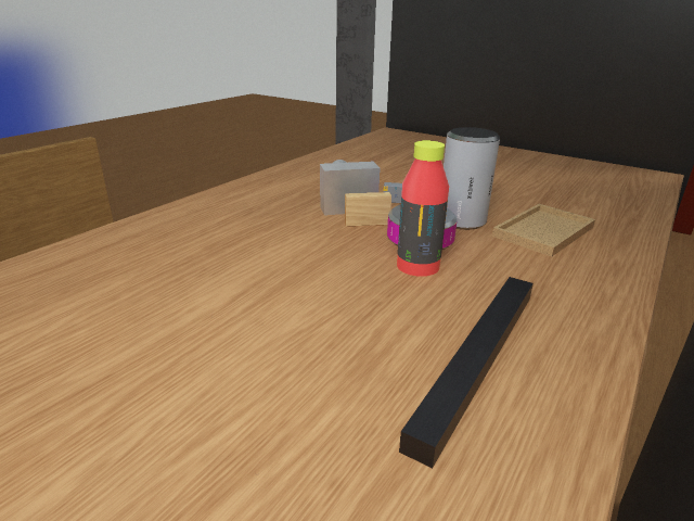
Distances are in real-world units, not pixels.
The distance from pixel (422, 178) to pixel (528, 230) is 0.22m.
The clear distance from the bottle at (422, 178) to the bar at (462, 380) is 0.08m.
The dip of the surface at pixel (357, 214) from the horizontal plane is 90 deg.
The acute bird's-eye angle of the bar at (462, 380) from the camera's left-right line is 58 deg.
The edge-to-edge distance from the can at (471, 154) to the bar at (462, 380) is 0.16m.
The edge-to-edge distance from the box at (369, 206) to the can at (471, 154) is 0.07m.
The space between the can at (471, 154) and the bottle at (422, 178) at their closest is 0.10m.
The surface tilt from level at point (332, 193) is 90 deg.
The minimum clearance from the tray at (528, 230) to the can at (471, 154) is 0.02m.
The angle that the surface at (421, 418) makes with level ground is 0 deg.
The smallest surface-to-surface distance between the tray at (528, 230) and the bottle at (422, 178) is 0.11m.
